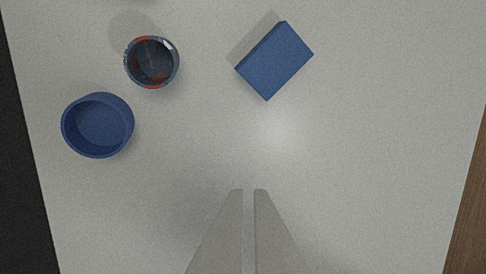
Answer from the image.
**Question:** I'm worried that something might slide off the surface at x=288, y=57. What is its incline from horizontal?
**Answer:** 0°

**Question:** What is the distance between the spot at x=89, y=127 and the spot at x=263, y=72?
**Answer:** 20.4 cm

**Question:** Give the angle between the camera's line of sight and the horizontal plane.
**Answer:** 70°

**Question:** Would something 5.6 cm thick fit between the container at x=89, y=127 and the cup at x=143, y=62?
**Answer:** nope

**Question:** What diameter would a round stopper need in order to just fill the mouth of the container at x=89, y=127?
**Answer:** 6.0 cm

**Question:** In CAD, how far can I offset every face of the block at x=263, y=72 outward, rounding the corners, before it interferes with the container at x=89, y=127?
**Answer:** 12.5 cm

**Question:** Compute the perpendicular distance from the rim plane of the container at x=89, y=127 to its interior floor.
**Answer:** 3.0 cm

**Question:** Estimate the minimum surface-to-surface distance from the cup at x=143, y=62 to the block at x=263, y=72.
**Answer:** 5.9 cm

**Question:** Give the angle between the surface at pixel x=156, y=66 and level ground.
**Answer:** 0°

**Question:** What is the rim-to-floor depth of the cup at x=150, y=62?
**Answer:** 4.7 cm

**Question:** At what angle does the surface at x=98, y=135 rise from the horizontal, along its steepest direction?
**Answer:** 0°

